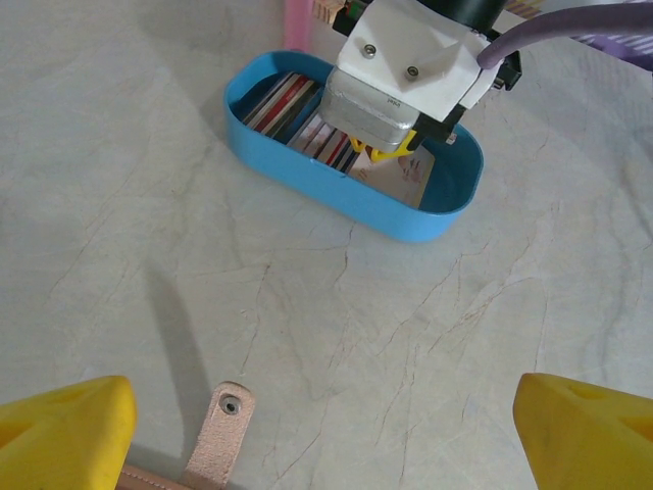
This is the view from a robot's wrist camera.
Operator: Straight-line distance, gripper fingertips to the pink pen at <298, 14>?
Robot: The gap is 391 millimetres.
